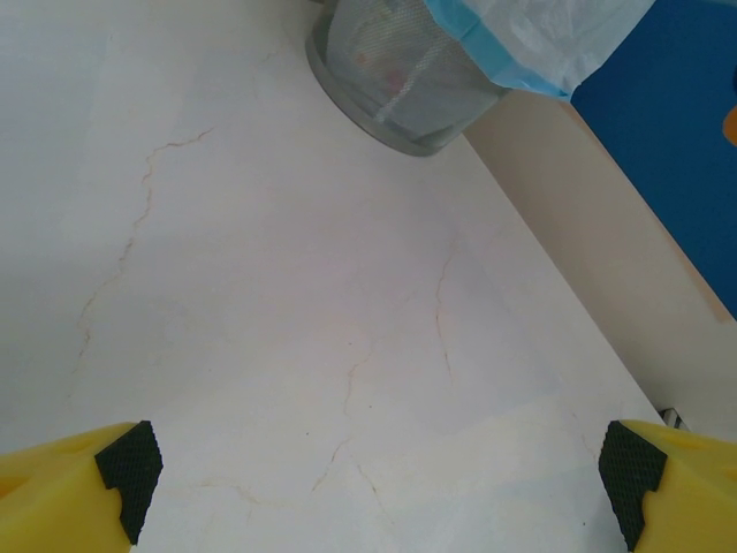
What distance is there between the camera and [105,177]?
0.937 feet

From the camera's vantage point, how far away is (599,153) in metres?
0.592

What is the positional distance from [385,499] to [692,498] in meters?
0.249

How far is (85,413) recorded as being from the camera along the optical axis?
216 mm

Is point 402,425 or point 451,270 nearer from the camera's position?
point 402,425

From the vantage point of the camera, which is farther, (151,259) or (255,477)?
(151,259)

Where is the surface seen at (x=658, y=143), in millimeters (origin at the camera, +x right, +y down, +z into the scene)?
(354, -162, 550)

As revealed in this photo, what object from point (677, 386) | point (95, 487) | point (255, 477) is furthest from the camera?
point (677, 386)

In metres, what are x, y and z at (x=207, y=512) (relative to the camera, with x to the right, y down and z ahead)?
(-0.081, 0.118, 0.225)

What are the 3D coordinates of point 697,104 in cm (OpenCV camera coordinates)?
(37.9, -19.8, 51.7)

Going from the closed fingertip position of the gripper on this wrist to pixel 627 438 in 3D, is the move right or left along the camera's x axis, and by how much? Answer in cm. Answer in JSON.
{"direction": "right", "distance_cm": 4.6}

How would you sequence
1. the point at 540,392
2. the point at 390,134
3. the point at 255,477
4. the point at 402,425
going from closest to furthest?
the point at 255,477 → the point at 402,425 → the point at 540,392 → the point at 390,134

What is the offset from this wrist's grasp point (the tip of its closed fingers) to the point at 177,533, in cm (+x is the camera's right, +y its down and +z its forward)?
(-9.3, 8.8, 12.0)

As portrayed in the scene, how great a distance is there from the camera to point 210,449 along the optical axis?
241 mm

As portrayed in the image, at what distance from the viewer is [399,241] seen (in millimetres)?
435

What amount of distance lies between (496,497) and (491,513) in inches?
0.58

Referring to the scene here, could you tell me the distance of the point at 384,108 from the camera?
475mm

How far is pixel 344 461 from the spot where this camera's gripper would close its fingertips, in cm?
20.8

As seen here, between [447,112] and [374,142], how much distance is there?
0.275 ft

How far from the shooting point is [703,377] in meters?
0.585

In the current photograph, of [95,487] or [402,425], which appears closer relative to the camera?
[95,487]

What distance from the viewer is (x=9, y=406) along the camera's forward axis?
0.659ft

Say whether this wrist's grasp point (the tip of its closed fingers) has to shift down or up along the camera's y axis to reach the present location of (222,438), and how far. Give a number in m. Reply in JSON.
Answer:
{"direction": "down", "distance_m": 0.054}

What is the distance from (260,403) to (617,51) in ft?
1.916

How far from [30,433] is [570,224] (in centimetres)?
63.2

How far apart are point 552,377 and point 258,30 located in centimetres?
48.0

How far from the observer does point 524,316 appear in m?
0.503
